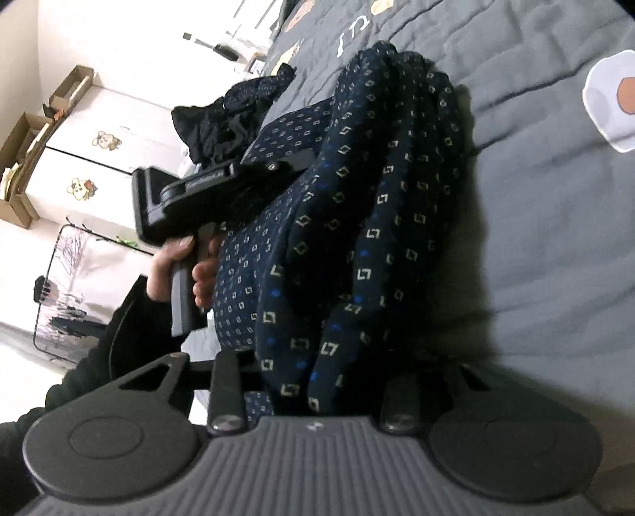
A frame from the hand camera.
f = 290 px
The camera sees the spot at pixel (157, 224) at a depth of 25.1cm.
The camera sees the spot at pixel (276, 373) at a depth of 8.8cm.
The camera sees the spot at pixel (185, 172) at a depth of 121.0cm.
The camera sees the spot at pixel (159, 38) at a depth of 144.0cm.
The camera sees the spot at pixel (251, 18) at a depth of 131.4cm.
The camera sees the spot at pixel (238, 88) at a depth of 70.2cm.
